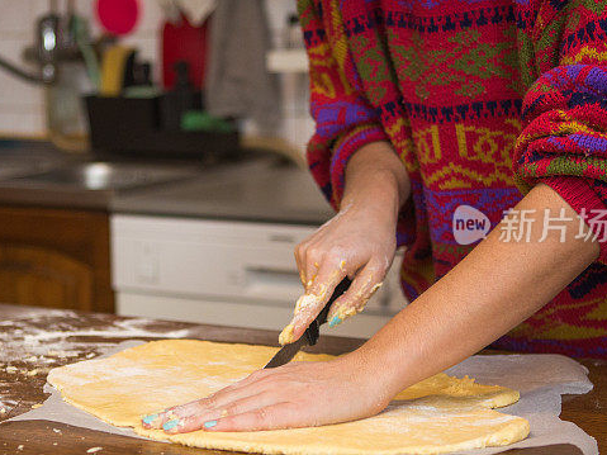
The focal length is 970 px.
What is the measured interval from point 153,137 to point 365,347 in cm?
163

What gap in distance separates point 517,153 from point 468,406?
23cm

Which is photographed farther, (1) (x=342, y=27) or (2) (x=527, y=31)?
(1) (x=342, y=27)

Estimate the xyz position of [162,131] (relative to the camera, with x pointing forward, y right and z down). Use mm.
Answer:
(2376, -348, -239)

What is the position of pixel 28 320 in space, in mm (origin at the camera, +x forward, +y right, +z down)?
(1158, -335, 113)

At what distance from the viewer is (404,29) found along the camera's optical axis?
3.61ft

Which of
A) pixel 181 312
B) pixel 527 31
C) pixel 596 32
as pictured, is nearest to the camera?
pixel 596 32

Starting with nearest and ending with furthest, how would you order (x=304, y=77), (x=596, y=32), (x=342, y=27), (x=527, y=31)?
(x=596, y=32) < (x=527, y=31) < (x=342, y=27) < (x=304, y=77)

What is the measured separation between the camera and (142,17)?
2466 millimetres

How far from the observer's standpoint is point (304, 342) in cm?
98

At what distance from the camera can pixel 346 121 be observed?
1.20 meters

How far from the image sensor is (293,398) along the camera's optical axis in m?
0.82

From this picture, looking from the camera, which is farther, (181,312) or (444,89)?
(181,312)

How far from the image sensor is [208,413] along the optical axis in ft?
2.67

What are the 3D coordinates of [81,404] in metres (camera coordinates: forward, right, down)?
(0.87, -0.20, 0.16)

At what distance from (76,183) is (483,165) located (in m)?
1.49

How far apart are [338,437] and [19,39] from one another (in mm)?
2098

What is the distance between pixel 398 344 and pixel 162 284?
113cm

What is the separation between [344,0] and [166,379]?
50 centimetres

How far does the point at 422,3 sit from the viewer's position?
105cm

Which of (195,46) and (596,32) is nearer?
(596,32)

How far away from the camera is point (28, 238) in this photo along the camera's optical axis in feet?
6.56

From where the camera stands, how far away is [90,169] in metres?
2.40
